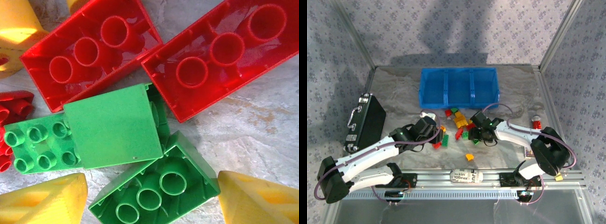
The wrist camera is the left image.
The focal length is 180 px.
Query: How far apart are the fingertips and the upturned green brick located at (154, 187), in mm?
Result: Something like 4mm.
